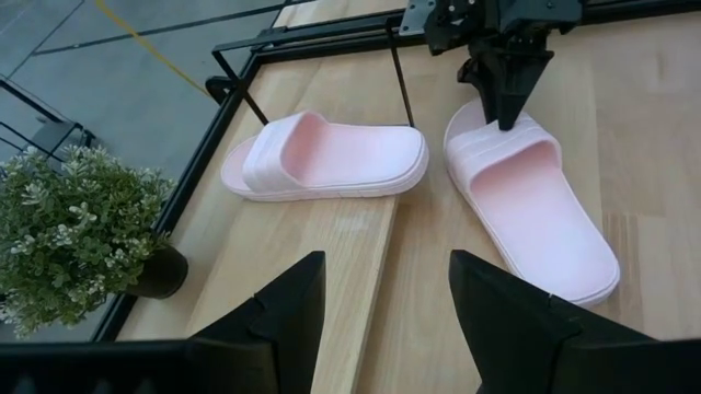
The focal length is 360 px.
point (89, 286) camera distance (centimetres):
32.1
distance from point (404, 369) to point (436, 356) (centimetres):
3.2
point (124, 96) to point (404, 369) depth separation (centimetres):
220.8
closest to lens, point (322, 35) or point (436, 356):
point (436, 356)
depth order point (156, 360) vs point (358, 30) - farther:
point (358, 30)
